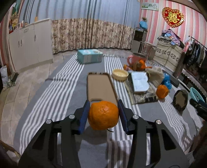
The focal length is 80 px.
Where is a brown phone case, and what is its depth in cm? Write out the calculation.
Pixel: (100, 85)
Opposite edges: (86, 87), (115, 89)
Apparent size = sqrt((115 - 86)^2 + (89 - 87)^2) = 29 px
Actual size ≈ 7.9 cm
Distance from the camera = focal length * actual size / apparent size = 80 * 7.9 / 29 = 21.8 cm
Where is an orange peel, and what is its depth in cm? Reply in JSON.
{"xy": [103, 114], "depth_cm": 9.0}
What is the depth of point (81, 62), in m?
0.336
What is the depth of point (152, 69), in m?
0.290
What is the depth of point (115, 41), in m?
2.512
